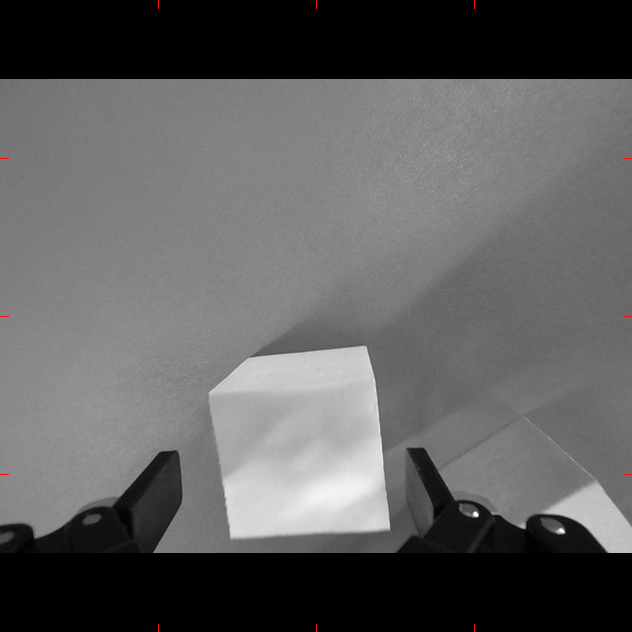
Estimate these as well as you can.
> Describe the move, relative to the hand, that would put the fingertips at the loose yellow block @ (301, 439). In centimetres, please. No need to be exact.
Right by 0 centimetres, then up by 2 centimetres, then back by 2 centimetres
